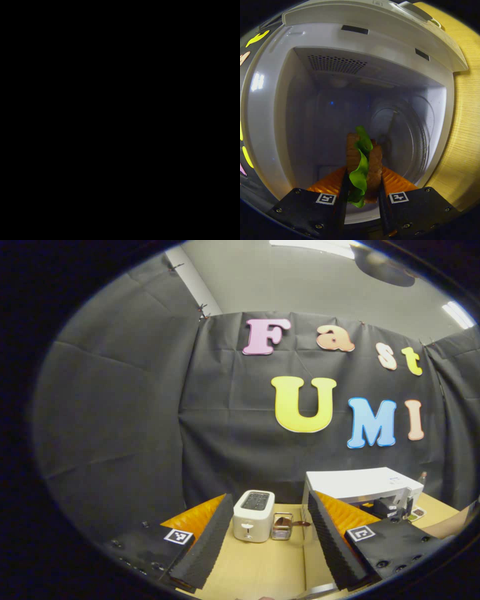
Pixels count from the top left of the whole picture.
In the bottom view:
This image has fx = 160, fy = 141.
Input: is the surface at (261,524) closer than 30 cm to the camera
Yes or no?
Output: no
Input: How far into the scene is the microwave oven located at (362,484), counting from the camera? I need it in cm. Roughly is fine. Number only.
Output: 39
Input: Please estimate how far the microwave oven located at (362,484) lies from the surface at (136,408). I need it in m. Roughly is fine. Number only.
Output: 0.93
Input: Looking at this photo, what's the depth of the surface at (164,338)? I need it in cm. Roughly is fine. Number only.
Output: 67
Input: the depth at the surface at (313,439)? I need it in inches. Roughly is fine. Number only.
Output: 30
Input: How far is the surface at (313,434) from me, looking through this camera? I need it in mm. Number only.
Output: 760
